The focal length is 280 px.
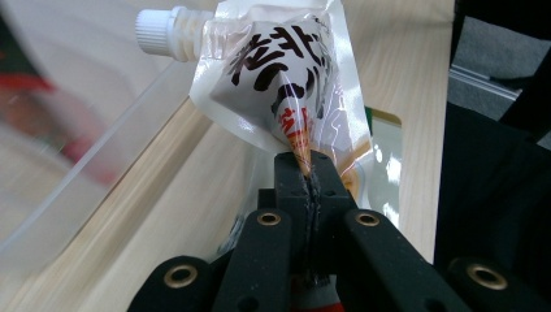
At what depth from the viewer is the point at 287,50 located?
0.306 ft

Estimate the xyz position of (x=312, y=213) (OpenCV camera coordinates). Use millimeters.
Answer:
(11, 16, 81)

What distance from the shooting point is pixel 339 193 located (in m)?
0.08

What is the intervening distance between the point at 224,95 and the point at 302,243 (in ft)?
0.19

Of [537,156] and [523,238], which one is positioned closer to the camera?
[523,238]

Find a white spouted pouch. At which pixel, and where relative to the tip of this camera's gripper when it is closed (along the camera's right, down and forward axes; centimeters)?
(291, 72), offset (-0.4, -3.4, -2.3)

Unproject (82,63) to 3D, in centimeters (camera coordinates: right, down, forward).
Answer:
(-16.2, -7.8, 23.4)

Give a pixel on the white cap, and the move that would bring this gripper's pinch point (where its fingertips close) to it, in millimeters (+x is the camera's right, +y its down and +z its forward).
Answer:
(155, 30), offset (-58, -58, -2)

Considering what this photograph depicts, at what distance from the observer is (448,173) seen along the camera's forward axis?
312 mm

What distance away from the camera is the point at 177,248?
0.17m

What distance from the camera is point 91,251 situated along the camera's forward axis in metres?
0.17

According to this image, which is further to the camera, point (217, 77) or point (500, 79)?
point (500, 79)

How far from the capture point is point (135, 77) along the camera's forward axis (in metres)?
0.23

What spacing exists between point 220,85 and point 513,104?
50.1 cm

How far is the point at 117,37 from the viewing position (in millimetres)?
252

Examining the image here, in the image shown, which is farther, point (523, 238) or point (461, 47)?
point (461, 47)

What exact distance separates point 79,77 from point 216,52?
0.18 m

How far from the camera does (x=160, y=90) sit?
18.3 cm

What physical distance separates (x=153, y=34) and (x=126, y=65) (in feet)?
0.49
